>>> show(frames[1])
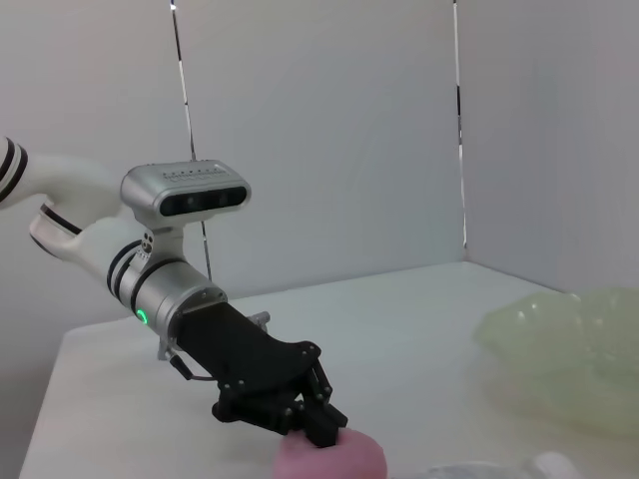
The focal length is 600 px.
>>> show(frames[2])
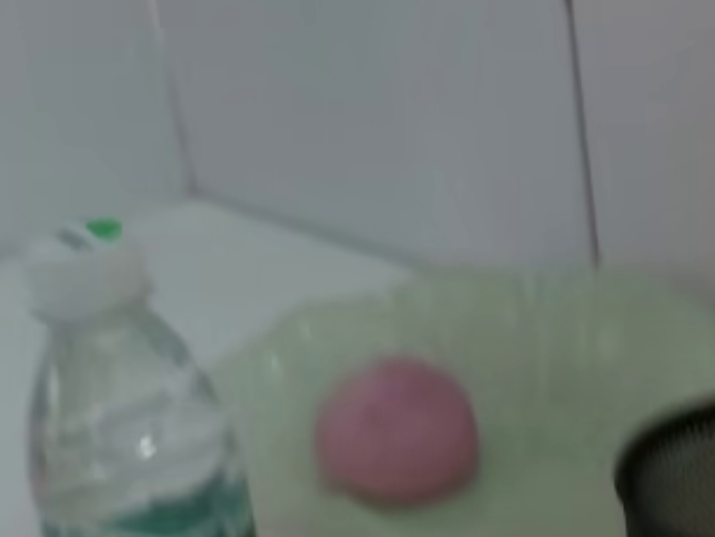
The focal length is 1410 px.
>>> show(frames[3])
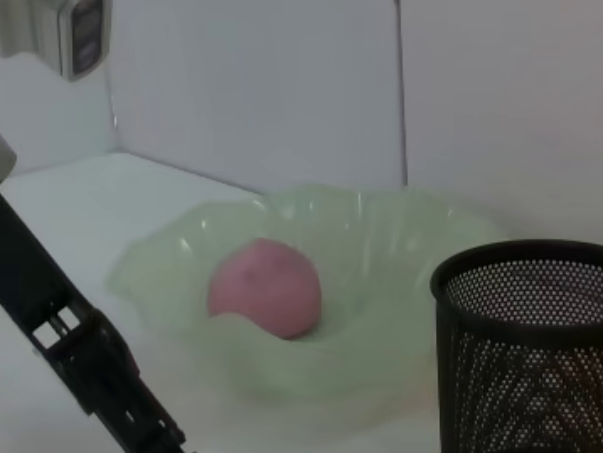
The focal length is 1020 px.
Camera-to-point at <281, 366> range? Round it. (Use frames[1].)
0.38 m.
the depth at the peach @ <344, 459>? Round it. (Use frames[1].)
0.36 m.
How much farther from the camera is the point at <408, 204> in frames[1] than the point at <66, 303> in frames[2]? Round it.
0.53 m.
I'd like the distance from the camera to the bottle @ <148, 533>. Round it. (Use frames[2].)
0.39 m.
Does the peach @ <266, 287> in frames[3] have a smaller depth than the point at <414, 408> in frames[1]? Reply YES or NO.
NO.
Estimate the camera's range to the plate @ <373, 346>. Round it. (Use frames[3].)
0.51 m.
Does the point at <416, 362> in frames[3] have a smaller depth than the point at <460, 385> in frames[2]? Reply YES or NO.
YES.
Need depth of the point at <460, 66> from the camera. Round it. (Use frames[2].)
0.70 m.
